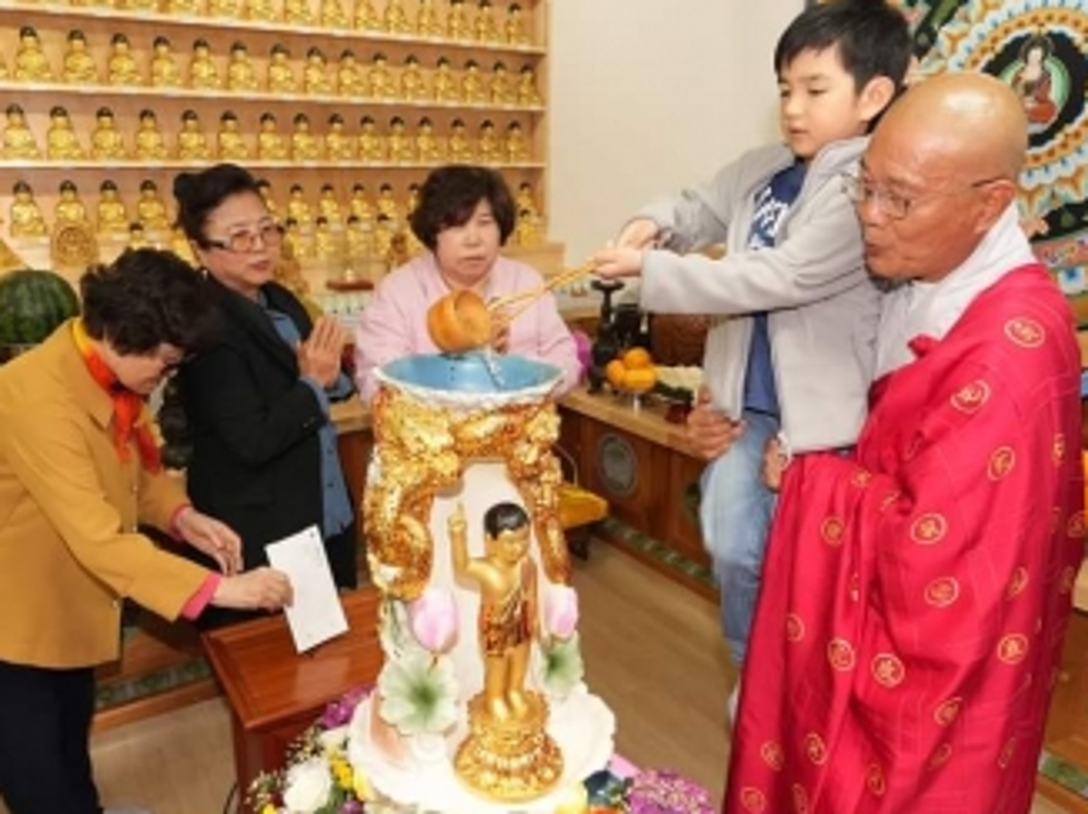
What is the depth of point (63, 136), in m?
4.242
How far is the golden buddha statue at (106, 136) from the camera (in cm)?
433.2
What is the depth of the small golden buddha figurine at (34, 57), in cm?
412.9
